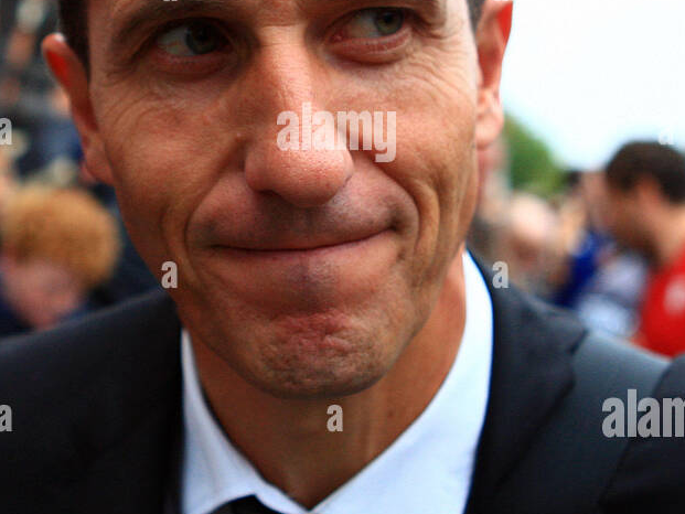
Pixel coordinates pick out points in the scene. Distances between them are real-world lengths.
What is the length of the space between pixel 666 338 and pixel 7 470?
3.15 meters

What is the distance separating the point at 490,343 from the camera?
1553 millimetres

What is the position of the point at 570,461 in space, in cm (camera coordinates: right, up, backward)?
(29, -26, -138)

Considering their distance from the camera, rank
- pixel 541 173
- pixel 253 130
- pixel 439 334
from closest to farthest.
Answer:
pixel 253 130 → pixel 439 334 → pixel 541 173

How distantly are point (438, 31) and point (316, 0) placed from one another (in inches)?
7.1

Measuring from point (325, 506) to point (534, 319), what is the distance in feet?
1.38

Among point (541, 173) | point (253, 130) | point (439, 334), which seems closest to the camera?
point (253, 130)

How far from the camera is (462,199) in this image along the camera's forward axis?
1.35 m

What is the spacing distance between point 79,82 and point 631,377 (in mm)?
902

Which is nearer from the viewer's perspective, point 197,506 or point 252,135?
point 252,135

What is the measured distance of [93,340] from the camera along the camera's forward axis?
1764 mm

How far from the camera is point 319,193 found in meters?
1.19

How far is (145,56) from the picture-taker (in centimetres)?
131

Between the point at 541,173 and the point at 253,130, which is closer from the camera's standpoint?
the point at 253,130

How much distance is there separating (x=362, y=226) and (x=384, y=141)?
0.11 metres

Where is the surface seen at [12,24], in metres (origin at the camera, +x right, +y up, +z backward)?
(-2.22, 1.56, -7.08)

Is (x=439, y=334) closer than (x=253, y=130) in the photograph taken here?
No

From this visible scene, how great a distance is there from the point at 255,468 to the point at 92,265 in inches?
76.9

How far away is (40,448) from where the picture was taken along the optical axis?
5.23 ft

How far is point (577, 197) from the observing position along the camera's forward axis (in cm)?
928

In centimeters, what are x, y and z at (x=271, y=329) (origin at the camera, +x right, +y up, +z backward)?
(-8, -9, -127)

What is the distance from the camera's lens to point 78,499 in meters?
1.51

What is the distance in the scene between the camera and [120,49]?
4.33 feet
